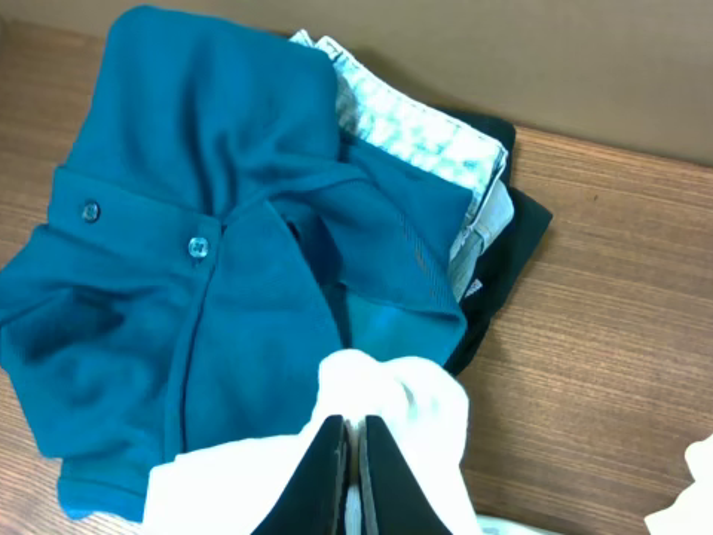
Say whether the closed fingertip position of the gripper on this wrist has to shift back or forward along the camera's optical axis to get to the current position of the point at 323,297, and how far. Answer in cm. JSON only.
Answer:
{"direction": "forward", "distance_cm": 11.4}

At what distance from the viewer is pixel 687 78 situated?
0.279m

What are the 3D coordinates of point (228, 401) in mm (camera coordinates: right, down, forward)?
(-53, 55, 197)

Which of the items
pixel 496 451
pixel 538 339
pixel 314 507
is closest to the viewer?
pixel 314 507

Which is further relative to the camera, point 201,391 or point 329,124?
point 329,124

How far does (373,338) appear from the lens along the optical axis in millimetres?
219

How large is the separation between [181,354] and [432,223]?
132 millimetres

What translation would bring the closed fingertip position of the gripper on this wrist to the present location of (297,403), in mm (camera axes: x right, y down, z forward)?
(-24, 22, 103)

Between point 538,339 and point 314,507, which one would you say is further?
point 538,339

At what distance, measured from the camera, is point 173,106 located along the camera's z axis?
0.261 m

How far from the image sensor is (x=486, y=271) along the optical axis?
1.011 ft

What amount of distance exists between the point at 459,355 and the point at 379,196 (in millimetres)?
122

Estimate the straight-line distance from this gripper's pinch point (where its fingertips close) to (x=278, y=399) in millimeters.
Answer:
111

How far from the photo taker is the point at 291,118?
0.842 ft

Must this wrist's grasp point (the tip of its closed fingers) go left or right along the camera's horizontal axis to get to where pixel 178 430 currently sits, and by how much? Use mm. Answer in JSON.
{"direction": "left", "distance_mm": 68}

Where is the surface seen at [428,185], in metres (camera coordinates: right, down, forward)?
(0.036, -0.041, 0.241)

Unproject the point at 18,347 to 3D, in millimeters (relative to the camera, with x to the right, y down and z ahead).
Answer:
(-147, 35, 208)

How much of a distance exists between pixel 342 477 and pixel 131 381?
0.520ft

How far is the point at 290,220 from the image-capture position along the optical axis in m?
0.222

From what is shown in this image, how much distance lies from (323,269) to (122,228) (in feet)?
0.375

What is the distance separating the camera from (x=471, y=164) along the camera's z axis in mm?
245

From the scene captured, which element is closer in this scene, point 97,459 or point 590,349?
point 97,459

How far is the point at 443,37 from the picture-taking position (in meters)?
0.314

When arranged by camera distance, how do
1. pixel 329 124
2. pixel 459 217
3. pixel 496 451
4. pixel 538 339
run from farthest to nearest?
pixel 538 339, pixel 496 451, pixel 329 124, pixel 459 217

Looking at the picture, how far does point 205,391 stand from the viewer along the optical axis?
7.81 inches

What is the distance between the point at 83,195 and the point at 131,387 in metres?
0.120

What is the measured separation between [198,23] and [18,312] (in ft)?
0.592
